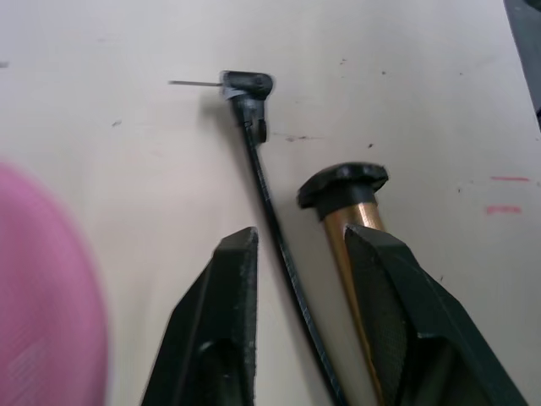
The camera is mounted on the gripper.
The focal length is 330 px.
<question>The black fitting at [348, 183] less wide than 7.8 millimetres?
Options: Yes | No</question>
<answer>No</answer>
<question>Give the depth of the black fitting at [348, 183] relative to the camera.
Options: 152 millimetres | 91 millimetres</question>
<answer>152 millimetres</answer>
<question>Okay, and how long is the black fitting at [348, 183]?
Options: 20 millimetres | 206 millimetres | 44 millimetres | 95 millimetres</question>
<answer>44 millimetres</answer>
